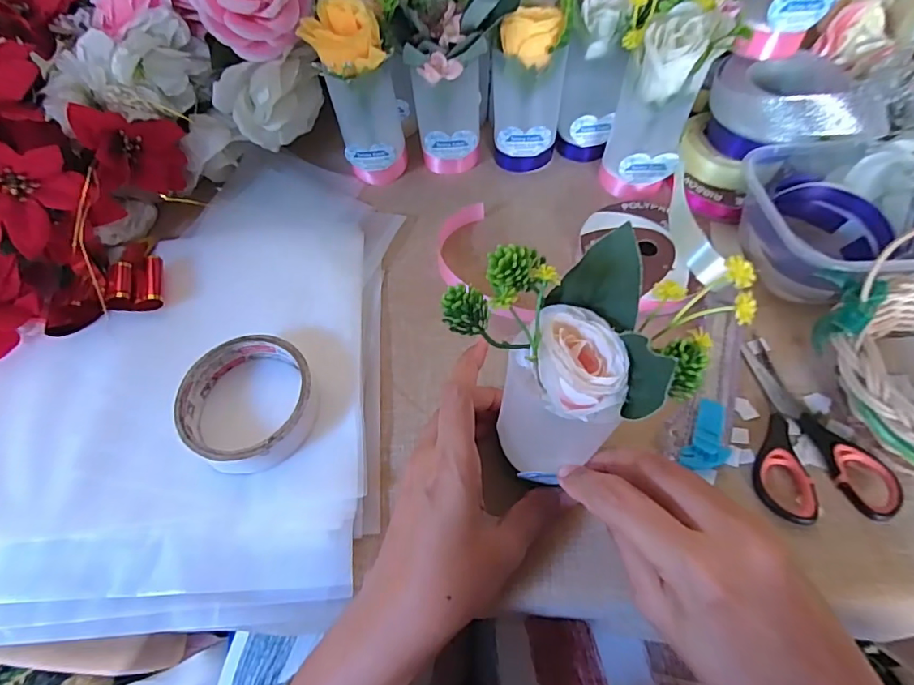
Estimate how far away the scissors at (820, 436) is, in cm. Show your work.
Edge pixels: (740, 351), (899, 510)
True span across the line of sight ≈ 13.4 cm
Span in pixels = √((899 − 740)² + (510 − 351)²) = 225 px
Focal length ≈ 500 px
Distance from the camera = focal length × true span ÷ span in pixels = 500 × 13.4 ÷ 225 = 29.8 cm
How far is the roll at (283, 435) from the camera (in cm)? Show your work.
Edge pixels: (174, 404), (317, 404)
True span across the line of sight ≈ 9.3 cm
Span in pixels = 317 − 174 = 143 px
Distance from the camera = focal length × true span ÷ span in pixels = 500 × 9.3 ÷ 143 = 32.5 cm
